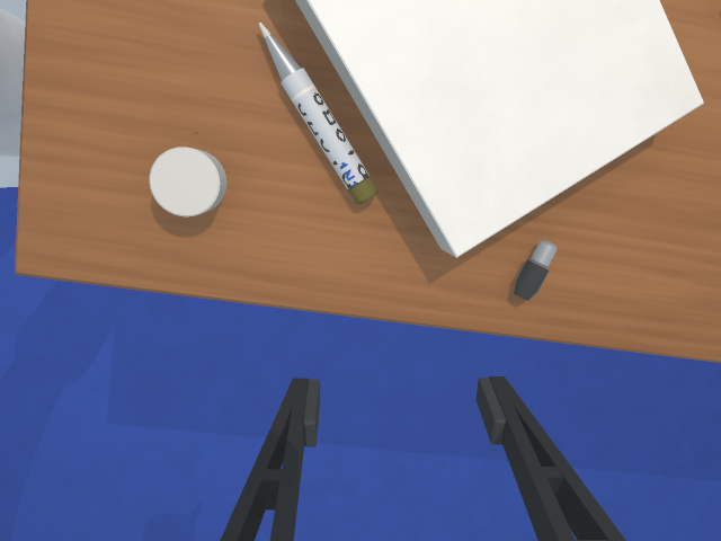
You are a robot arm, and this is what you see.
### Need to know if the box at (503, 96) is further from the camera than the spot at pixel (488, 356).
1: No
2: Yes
1

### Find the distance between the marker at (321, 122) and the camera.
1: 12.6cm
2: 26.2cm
2

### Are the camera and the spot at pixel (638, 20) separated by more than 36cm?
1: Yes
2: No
2

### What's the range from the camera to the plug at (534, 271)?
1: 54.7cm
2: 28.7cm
2

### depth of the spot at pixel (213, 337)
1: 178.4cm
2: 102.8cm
2

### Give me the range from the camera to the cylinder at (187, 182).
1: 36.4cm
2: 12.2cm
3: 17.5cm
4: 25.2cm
4

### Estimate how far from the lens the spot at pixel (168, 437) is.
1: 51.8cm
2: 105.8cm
2

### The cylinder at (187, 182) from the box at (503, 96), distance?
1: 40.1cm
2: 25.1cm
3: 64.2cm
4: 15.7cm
4

